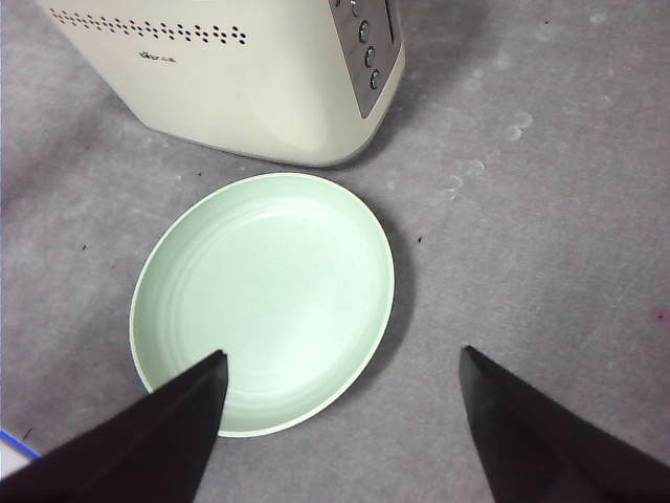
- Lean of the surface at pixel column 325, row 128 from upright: 2 deg
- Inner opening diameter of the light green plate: 187mm
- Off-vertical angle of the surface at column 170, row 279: 51 deg
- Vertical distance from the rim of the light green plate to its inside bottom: 23mm
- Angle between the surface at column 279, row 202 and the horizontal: 39 deg
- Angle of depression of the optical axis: 60 deg
